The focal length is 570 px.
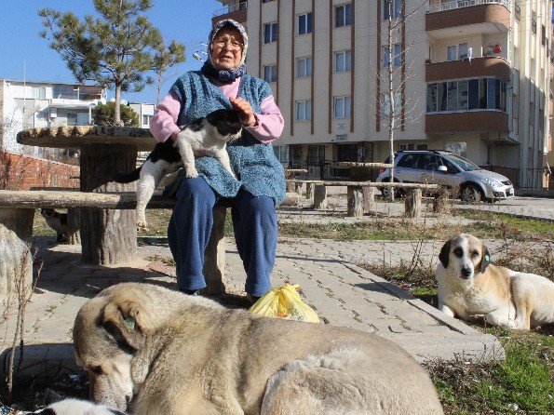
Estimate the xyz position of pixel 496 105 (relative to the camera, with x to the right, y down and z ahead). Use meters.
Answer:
(13.32, -6.18, 35.02)

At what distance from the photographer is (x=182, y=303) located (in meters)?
2.80

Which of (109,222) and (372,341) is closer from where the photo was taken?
(372,341)

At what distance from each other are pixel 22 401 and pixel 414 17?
1514 inches

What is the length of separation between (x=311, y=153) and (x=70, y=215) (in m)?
36.7

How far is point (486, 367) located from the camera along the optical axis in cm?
392

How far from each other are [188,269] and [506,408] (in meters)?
2.27

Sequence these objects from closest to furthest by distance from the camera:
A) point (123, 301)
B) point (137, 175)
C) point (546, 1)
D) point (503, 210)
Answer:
1. point (123, 301)
2. point (137, 175)
3. point (503, 210)
4. point (546, 1)

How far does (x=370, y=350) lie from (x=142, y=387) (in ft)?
3.36

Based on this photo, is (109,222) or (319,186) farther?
(319,186)

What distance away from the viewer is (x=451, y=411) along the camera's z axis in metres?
3.24

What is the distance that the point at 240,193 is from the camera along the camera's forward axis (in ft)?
15.2

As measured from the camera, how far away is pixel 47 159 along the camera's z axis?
21284mm

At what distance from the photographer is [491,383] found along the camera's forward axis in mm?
3670

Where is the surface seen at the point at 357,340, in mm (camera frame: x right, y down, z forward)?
(363, 603, 2610)

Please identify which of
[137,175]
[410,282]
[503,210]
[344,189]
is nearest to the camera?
[137,175]

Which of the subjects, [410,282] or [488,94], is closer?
[410,282]

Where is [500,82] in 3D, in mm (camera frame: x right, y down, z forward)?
(13638, -7647, 35278)

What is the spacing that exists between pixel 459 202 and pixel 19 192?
60.1 ft

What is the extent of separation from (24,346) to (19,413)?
973 mm

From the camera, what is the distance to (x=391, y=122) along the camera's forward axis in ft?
101

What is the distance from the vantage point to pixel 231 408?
7.90ft

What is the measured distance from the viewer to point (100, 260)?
6353 millimetres
